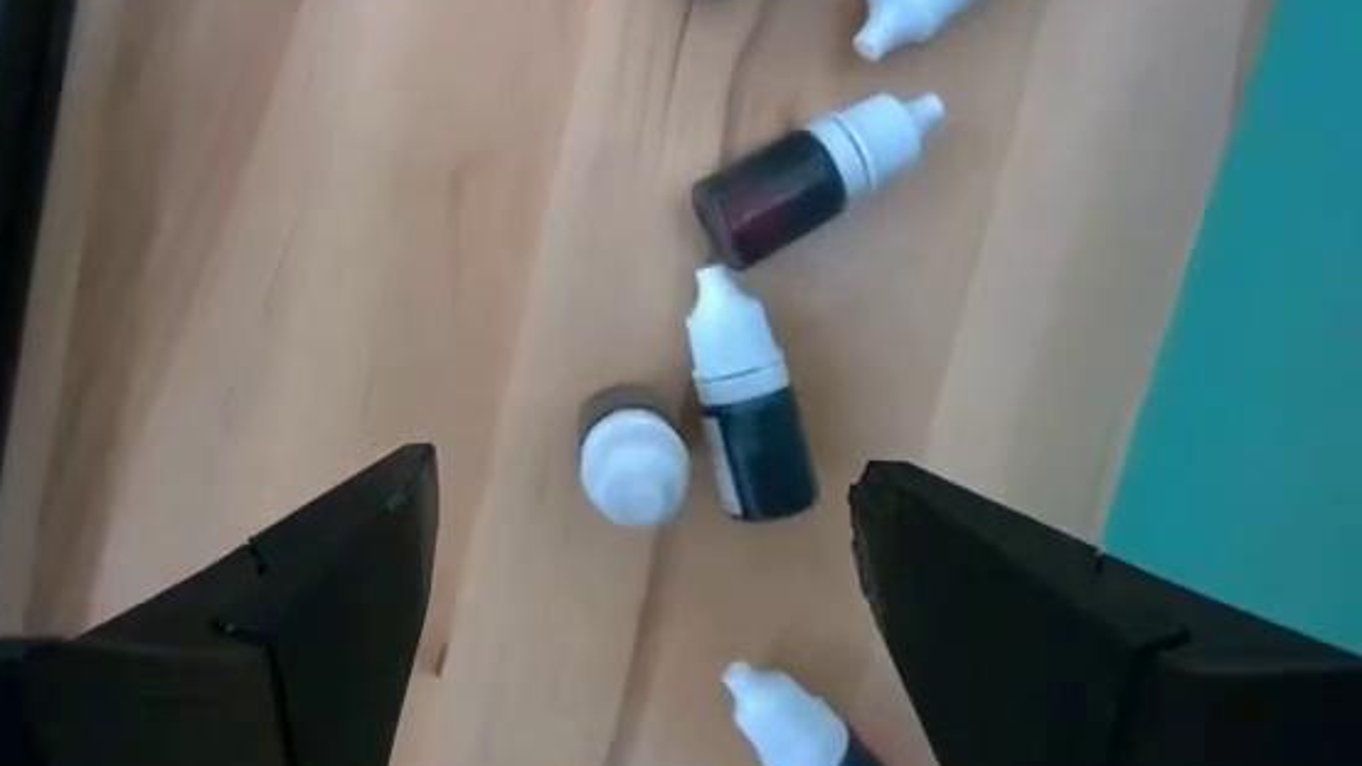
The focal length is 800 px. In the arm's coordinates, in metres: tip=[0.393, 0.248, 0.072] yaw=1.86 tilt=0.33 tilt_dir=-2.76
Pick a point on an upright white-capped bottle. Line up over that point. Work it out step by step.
Upright white-capped bottle: at (634, 461)
Going straight down, the gripper lands at: (647, 457)
Gap right in the picture ≈ -0.002 m
Gap up in the picture ≈ -0.001 m
Picture right, in the arm's axes = (cos(yaw), sin(yaw)) = (cos(1.86), sin(1.86)) = (-0.285, 0.958)
Picture up, in the arm's axes = (-sin(yaw), cos(yaw)) = (-0.958, -0.285)
Move = gap right * picture right + gap up * picture up = -0.002 * (-0.285, 0.958) + (-0.001) * (-0.958, -0.285) = (0.002, -0.002) m
Goal = tip + move = (0.393, 0.248) + (0.002, -0.002) = (0.395, 0.246) m
Length of the move = sqrt(0.002^2 + (-0.002)^2) = 0.003 m
Lined up to begin with (within 0.02 m)? 0.003 < 0.02, so yes
